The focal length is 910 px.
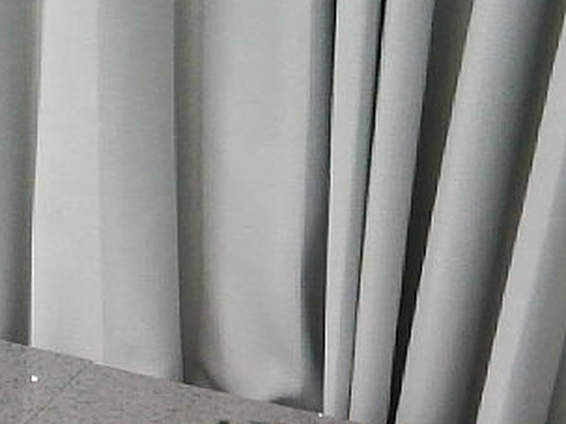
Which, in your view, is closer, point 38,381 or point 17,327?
point 38,381

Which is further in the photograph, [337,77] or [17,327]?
[17,327]

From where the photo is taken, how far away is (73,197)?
708mm

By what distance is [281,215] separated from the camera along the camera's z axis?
2.333 feet

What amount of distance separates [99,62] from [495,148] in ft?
0.959

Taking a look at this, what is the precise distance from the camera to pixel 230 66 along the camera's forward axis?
2.306ft

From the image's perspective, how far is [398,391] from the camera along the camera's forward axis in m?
0.723

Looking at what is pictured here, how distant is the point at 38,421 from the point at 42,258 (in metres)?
0.153

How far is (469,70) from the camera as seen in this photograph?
2.147 ft

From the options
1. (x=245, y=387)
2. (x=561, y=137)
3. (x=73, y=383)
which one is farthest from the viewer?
(x=245, y=387)

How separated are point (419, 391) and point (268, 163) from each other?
21.1 cm

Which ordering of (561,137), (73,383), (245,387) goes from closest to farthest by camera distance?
(561,137) → (73,383) → (245,387)

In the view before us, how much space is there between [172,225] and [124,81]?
4.73 inches

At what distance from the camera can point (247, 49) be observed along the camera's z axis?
0.694 metres

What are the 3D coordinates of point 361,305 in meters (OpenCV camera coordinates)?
(0.059, 0.070, 0.688)

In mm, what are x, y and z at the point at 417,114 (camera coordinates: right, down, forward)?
(95, -69, 659)

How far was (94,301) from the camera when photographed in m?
0.723

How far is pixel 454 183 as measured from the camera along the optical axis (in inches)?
26.38

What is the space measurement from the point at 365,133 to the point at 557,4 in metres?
0.157

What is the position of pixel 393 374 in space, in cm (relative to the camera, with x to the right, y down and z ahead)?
(8.7, 12.8, 71.9)

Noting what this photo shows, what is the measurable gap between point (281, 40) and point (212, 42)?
0.059 m

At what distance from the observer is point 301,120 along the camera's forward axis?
0.684 meters

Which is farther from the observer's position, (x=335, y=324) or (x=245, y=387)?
(x=245, y=387)
